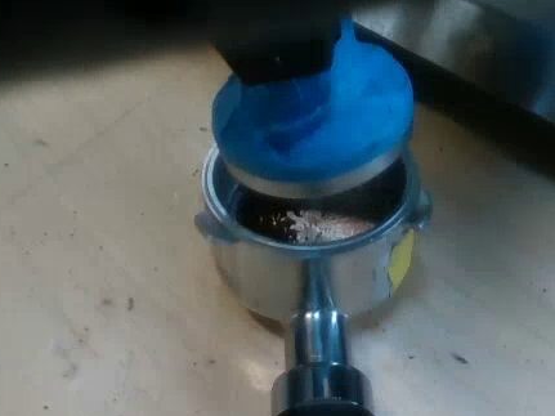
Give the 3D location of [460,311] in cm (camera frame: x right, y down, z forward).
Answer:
(5.4, 3.0, 23.0)

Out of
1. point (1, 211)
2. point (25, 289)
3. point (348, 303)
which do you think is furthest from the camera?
point (1, 211)

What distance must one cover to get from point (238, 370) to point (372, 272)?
4.8cm

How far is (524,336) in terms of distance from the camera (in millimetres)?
224

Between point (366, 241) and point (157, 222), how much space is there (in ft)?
0.28

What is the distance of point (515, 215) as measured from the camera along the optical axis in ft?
0.83

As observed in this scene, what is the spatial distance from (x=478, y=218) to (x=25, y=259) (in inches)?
5.66

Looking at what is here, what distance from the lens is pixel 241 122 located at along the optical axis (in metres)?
0.19

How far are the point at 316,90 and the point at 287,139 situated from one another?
0.01m

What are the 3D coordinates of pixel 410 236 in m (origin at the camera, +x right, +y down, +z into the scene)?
(0.036, 0.008, 0.210)

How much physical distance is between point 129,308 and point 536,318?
119 millimetres

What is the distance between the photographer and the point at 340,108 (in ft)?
0.60

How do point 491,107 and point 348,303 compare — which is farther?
point 491,107

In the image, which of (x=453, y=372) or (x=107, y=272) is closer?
(x=453, y=372)

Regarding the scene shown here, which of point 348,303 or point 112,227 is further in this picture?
point 112,227

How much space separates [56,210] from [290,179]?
0.346 ft

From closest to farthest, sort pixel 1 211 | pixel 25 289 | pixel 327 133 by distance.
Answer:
pixel 327 133 → pixel 25 289 → pixel 1 211

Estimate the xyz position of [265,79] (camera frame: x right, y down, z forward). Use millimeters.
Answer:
(-3, -29, 176)

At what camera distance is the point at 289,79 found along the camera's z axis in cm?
17.7

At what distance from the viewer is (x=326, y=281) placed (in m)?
0.20

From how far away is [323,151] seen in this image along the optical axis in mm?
182

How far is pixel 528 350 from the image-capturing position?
0.22m

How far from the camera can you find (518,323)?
227 millimetres
